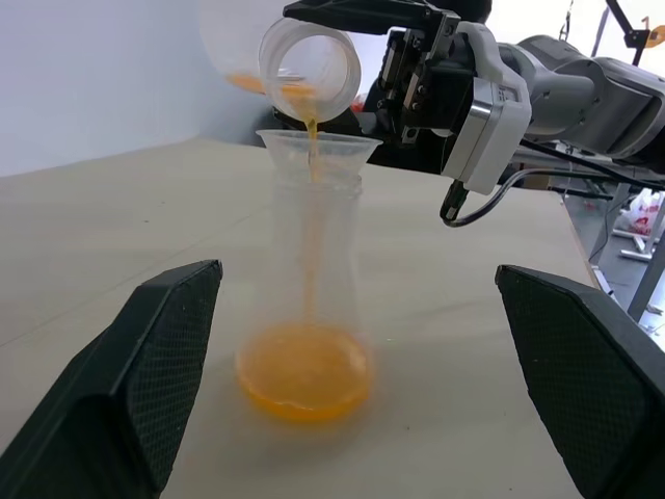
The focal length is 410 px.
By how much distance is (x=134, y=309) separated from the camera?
6.9 cm

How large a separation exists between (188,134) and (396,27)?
0.701 m

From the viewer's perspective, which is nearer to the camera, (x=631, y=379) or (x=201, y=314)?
(x=631, y=379)

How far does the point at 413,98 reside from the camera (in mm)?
199

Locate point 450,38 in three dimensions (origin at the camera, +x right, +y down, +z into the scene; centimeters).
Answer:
(5.7, -10.3, 19.6)

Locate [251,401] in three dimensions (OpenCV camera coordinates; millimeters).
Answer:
(-46, 86, 233)

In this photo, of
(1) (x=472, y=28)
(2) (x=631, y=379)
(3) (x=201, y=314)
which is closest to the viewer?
(2) (x=631, y=379)

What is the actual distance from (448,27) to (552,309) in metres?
0.163

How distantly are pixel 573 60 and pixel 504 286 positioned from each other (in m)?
0.236

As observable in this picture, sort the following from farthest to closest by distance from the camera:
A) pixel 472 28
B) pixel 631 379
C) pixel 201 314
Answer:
pixel 472 28
pixel 201 314
pixel 631 379

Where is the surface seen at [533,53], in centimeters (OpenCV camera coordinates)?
(13.7, -13.5, 27.6)

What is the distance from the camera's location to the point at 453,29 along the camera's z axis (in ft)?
0.635

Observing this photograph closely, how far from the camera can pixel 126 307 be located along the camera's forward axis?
69 millimetres

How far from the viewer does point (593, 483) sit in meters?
0.065

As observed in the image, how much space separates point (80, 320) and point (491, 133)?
0.992 ft

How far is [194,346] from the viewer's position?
0.266 ft

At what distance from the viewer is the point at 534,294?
85 mm

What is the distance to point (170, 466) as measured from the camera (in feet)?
0.233

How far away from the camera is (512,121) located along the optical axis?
183 millimetres

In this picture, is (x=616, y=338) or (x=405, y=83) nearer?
(x=616, y=338)

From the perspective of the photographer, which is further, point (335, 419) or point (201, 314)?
point (335, 419)

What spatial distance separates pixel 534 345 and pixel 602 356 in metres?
0.020
